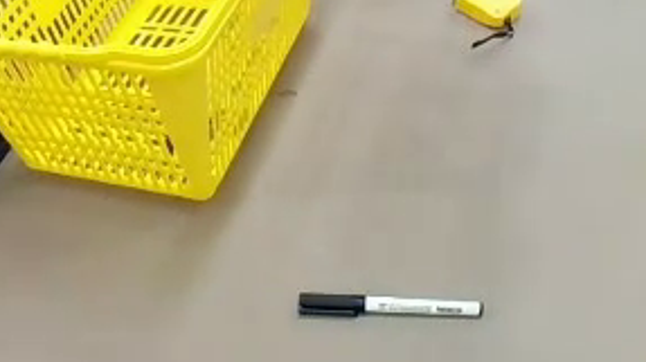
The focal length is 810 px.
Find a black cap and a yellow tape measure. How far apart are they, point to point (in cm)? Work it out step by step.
Black cap: at (334, 304), depth ≈ 60.1 cm
Yellow tape measure: at (489, 1), depth ≈ 78.4 cm
Offset across the image ≈ 34.7 cm
Depth offset = 78.4 − 60.1 = 18.3 cm
Total distance = √(offset across the image² + depth offset²) = √(34.7² + 18.3²) = 39.2 cm
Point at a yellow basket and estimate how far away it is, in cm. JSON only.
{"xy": [142, 1], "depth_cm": 84.9}
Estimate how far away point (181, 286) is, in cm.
63.3
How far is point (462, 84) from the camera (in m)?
0.743
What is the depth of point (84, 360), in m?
0.601
